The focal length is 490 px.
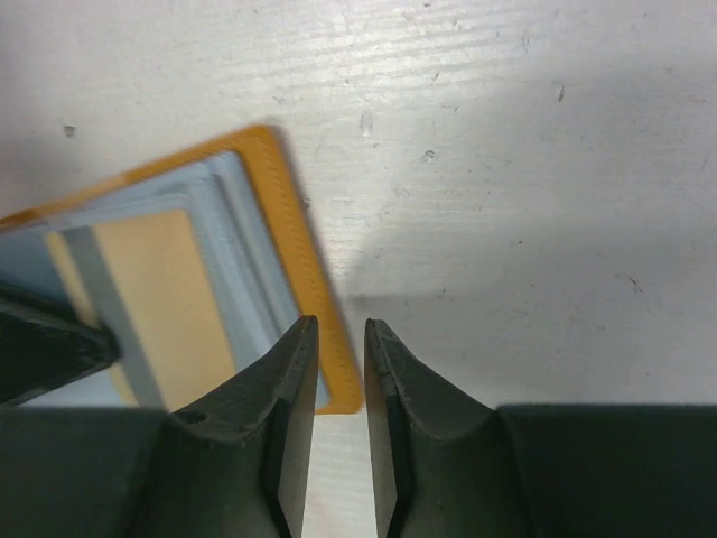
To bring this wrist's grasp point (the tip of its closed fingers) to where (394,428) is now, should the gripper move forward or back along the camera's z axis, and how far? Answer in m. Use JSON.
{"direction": "back", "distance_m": 0.083}

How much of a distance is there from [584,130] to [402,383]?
0.09m

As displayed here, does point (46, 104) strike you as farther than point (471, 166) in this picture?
Yes

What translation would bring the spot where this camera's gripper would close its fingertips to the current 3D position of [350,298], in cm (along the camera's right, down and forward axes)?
(0.3, -0.8, 1.7)

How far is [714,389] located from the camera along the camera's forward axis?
0.470 feet

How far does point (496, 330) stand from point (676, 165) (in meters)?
0.07

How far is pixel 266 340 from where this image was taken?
16.7 cm

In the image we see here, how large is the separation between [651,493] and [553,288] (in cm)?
12.3

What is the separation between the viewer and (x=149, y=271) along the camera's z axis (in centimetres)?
15.8

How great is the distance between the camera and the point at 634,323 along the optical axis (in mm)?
144

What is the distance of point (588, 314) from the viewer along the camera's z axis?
0.480 feet

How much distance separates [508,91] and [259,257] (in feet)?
0.30

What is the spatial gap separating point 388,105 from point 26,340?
14.3 centimetres

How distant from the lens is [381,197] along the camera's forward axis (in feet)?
0.50

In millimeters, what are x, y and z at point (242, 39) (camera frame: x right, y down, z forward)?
(-36, -71, 148)

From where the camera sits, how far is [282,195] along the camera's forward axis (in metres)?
0.15

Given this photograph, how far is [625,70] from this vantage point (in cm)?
12.4

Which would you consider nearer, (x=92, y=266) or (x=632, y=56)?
(x=632, y=56)

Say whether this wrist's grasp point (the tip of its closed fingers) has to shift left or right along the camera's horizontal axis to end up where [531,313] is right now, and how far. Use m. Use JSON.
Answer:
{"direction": "right", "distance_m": 0.059}

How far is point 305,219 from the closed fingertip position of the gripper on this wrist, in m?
0.04

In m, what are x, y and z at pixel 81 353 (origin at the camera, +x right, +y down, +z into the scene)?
(-0.101, 0.031, 0.173)

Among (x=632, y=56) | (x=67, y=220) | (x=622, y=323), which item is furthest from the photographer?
(x=67, y=220)

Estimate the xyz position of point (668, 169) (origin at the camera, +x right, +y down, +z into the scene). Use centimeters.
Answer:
(8.2, -2.6, 12.9)

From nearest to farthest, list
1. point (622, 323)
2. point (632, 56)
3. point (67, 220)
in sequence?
point (632, 56), point (622, 323), point (67, 220)

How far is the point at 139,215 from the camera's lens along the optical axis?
151 mm
